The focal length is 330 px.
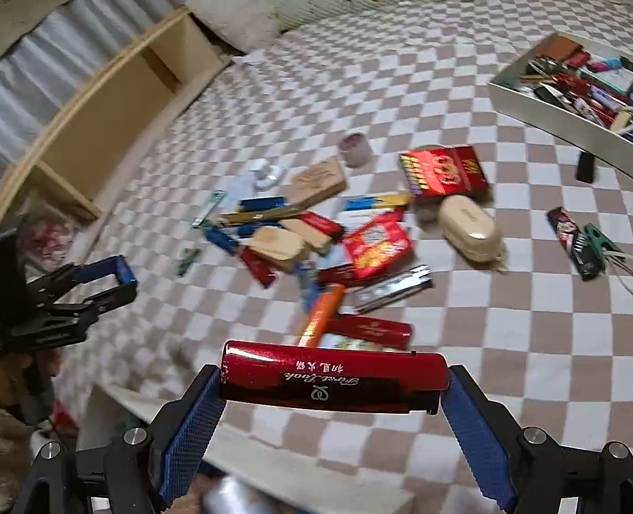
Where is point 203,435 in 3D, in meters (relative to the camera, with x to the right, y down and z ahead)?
(-0.036, 0.054, 0.085)

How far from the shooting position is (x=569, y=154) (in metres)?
0.292

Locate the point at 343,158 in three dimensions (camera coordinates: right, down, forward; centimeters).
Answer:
(3.6, -14.0, 44.7)

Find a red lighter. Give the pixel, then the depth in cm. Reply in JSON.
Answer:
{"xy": [332, 377], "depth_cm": 10.2}

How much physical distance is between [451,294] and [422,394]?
20.1 centimetres

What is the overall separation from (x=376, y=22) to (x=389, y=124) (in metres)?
0.563

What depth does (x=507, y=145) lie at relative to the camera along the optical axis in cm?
34.3

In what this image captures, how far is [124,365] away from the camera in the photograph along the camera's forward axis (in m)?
0.416

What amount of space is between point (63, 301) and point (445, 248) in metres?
0.841

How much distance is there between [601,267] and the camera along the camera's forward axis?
208mm

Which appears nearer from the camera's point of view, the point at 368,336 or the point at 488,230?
the point at 488,230

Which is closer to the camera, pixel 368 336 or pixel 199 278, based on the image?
pixel 368 336

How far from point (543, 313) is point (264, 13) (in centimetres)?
123.7

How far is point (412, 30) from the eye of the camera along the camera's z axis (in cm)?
63.0

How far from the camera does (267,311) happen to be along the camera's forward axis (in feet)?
1.216

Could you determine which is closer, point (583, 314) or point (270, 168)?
point (583, 314)

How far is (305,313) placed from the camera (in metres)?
0.343

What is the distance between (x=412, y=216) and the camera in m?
0.348
